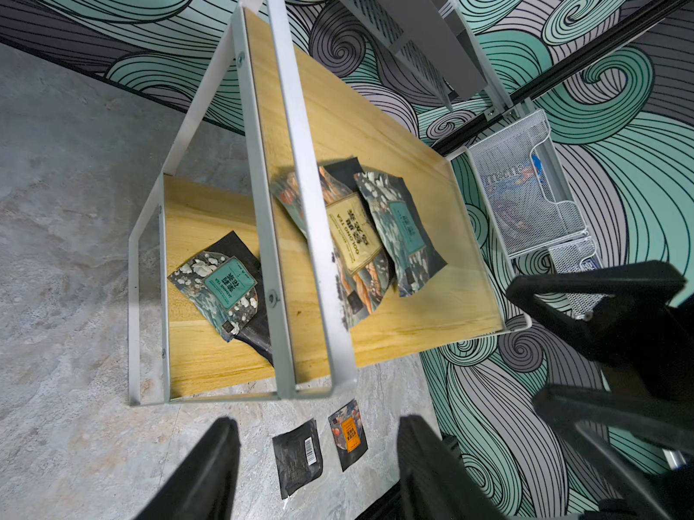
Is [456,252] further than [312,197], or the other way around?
[456,252]

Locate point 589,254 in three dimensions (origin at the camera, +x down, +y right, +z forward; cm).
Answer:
(-1.0, 47.9, 63.4)

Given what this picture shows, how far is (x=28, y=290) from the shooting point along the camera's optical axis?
11.17 inches

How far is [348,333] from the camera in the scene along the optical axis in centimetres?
10.8

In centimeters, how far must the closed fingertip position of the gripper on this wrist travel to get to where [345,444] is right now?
51.3

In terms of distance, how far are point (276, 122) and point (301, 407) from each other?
45.4cm

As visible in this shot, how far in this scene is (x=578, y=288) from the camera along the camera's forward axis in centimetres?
19.9

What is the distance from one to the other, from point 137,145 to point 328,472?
0.59 meters

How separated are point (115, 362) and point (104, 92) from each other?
37.3cm

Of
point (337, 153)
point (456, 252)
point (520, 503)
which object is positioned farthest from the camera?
point (520, 503)

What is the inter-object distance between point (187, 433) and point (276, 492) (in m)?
0.16

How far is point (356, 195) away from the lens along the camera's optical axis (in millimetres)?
188

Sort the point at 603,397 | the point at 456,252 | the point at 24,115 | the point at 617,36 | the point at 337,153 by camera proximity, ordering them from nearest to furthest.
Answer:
1. the point at 603,397
2. the point at 337,153
3. the point at 456,252
4. the point at 24,115
5. the point at 617,36

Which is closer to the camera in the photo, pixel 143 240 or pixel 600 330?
pixel 600 330

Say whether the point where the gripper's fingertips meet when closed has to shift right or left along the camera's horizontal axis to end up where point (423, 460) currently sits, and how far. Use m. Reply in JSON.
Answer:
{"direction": "right", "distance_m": 0.028}

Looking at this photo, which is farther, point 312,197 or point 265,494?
point 265,494

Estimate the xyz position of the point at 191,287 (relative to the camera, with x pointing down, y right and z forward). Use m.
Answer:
(0.024, -0.143, 0.254)

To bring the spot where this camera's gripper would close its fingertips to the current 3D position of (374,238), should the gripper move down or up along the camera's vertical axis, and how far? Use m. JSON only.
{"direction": "up", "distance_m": 0.065}

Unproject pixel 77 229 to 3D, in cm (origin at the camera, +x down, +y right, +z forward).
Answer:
(-3.7, -33.7, 33.3)

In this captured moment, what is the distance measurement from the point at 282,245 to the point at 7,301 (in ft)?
1.17

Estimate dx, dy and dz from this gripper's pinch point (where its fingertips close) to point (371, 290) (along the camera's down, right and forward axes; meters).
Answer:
(-0.036, 0.023, 0.074)

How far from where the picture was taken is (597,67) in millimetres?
682

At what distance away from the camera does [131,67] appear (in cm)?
43.5

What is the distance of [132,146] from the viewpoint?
1.363ft

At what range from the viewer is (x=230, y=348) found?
10.62 inches

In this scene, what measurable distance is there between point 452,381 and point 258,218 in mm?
849

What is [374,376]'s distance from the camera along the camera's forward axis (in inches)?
25.76
